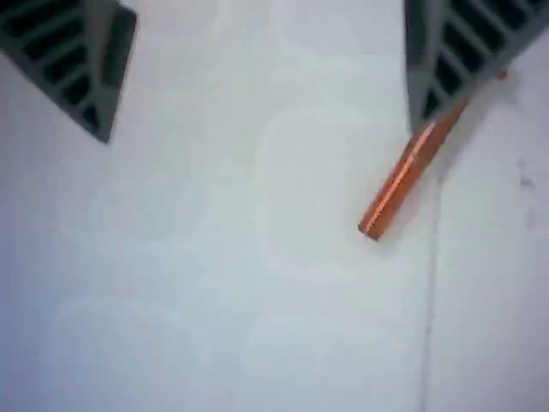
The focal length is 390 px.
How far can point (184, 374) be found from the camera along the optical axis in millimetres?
276

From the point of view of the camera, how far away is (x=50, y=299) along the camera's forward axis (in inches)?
10.87

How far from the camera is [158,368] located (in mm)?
276

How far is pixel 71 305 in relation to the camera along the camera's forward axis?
0.276m

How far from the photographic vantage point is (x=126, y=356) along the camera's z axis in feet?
0.906

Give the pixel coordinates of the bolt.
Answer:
[403, 184]

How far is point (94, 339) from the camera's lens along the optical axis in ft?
0.907

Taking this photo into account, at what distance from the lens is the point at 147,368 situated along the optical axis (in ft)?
0.906
